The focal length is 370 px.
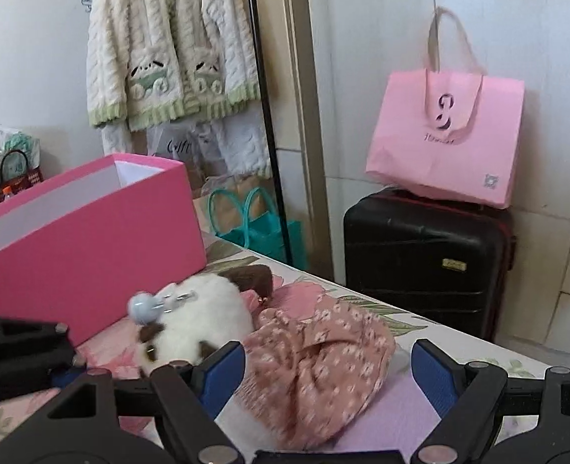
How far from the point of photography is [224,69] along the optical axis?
111.5 cm

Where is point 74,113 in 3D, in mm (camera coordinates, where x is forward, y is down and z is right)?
(1393, -533, -935)

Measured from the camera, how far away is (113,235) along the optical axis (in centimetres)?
29.4

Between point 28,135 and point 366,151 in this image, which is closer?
point 366,151

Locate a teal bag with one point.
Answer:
(261,224)

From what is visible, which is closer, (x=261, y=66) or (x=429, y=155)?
(x=429, y=155)

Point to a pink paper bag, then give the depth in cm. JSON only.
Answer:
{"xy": [446, 140], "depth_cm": 67.7}

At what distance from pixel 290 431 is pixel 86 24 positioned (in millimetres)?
1756

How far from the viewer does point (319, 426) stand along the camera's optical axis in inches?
5.87

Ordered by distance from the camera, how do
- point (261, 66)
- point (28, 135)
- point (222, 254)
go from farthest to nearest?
point (28, 135)
point (261, 66)
point (222, 254)

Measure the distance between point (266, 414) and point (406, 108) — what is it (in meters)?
0.735

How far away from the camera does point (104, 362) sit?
26.0 cm

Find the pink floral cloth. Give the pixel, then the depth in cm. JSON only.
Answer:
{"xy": [321, 359], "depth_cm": 17.5}

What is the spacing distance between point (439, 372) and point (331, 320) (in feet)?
0.288

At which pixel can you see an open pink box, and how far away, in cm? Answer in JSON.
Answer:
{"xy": [71, 239], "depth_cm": 26.6}

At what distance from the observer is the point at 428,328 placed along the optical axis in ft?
0.823

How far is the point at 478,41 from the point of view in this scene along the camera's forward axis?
25.54 inches

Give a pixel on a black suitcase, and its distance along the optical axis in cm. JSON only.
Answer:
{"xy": [426, 259], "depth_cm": 69.5}

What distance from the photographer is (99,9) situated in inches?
33.37

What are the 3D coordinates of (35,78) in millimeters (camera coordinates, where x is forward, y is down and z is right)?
(1221, -666, -1077)

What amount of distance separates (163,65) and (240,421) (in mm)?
1065

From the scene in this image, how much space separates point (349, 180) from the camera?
1039mm
